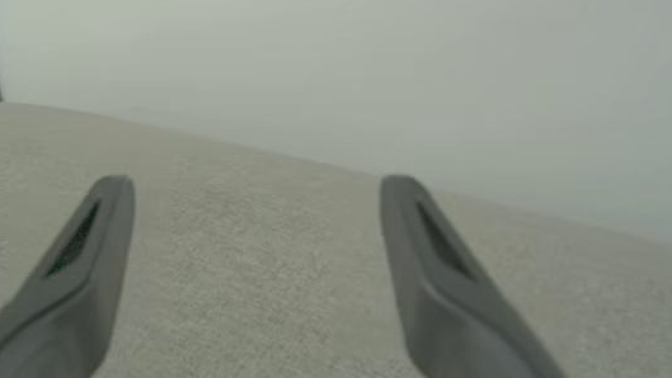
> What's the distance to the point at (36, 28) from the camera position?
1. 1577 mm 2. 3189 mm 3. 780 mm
3
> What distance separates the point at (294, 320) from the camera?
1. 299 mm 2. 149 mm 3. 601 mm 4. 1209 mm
1
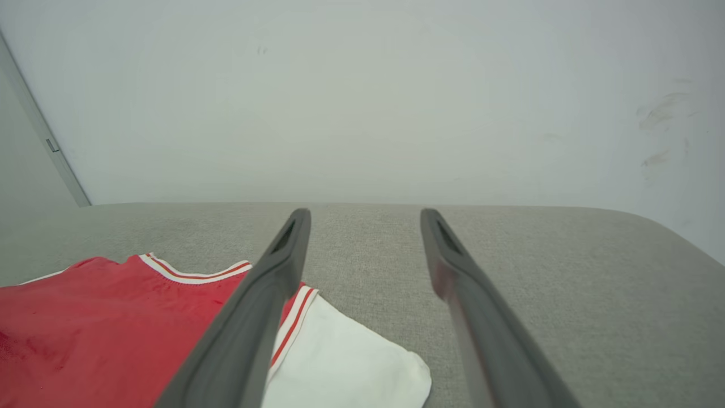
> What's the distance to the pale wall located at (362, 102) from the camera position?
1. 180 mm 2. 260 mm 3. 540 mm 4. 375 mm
3
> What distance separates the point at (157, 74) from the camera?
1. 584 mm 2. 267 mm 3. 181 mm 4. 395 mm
1
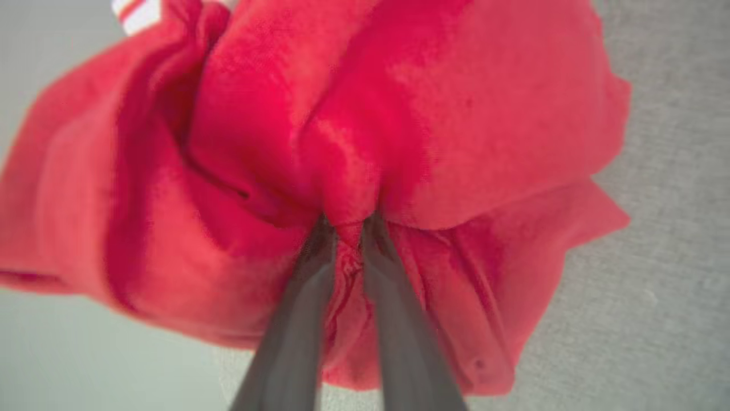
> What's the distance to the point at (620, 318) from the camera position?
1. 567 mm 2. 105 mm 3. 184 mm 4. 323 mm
2
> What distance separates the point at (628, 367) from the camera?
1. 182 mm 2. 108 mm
2
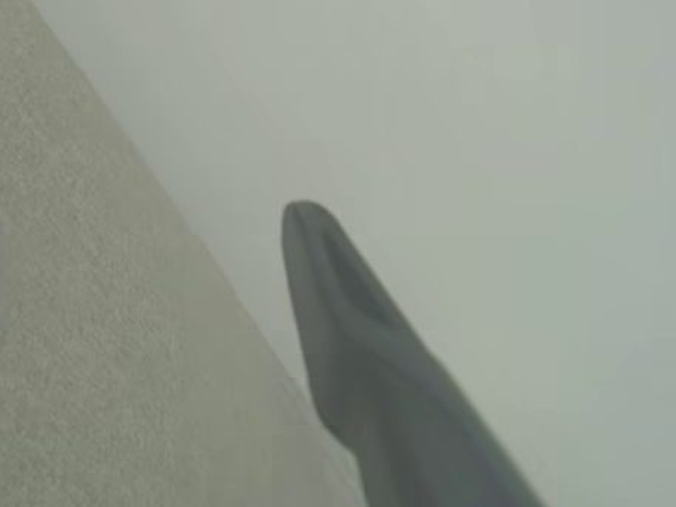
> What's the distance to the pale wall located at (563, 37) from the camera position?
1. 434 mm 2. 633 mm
2
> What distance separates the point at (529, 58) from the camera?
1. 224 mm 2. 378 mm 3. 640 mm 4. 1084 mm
3
